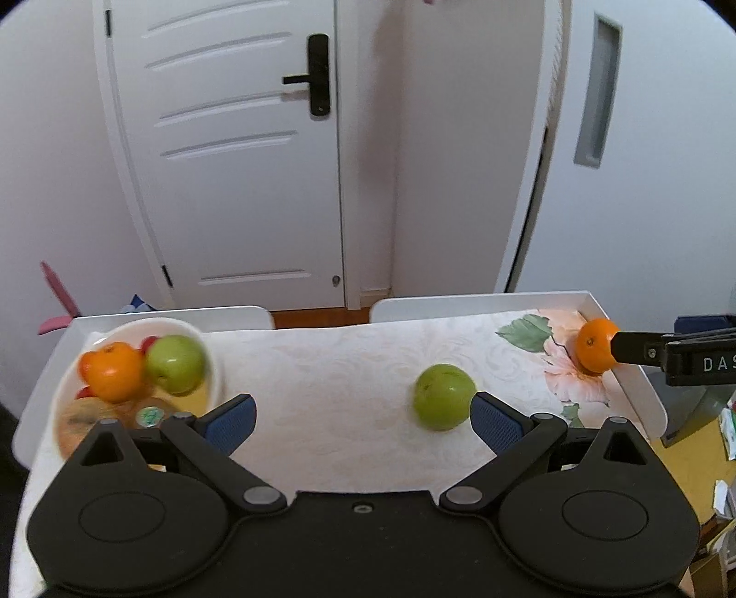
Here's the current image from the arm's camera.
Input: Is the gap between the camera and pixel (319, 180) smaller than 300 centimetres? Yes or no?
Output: Yes
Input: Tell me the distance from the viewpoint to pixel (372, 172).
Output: Roughly 109.0 centimetres
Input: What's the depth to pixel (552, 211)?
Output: Roughly 36.7 centimetres
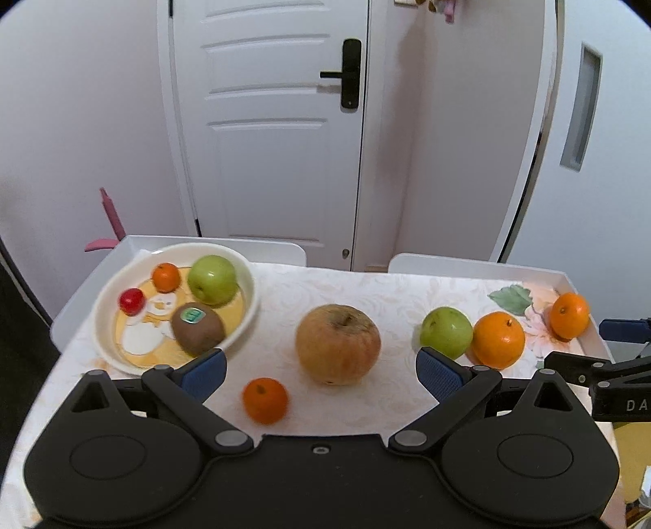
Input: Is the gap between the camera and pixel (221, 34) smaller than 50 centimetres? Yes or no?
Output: No
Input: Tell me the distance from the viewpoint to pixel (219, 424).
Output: Roughly 6.5 centimetres
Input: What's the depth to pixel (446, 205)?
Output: Roughly 66.8 centimetres
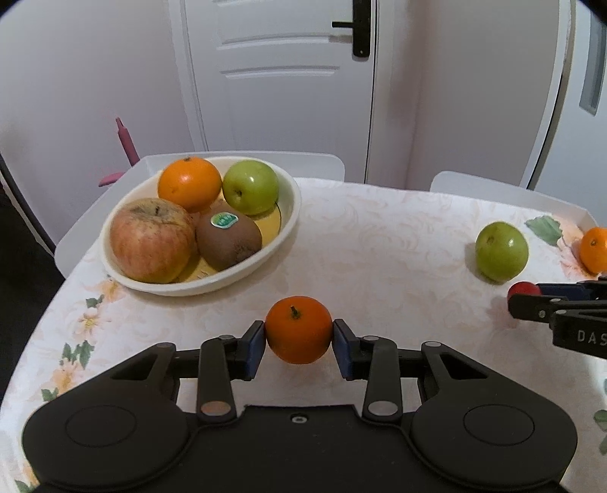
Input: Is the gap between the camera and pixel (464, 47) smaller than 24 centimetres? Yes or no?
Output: No
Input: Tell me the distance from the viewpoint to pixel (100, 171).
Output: Roughly 70.3 centimetres
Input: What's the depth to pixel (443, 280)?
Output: Roughly 22.2 centimetres
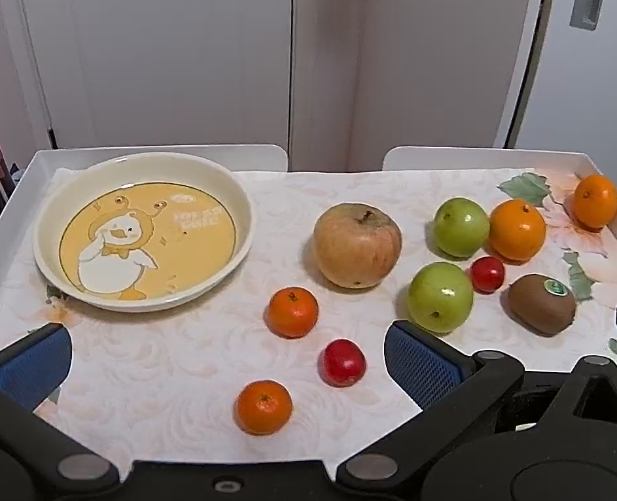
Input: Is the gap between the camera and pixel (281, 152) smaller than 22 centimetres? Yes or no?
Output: No
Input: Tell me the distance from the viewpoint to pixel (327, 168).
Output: Roughly 159.1 centimetres
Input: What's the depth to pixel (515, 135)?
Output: Roughly 60.6 centimetres
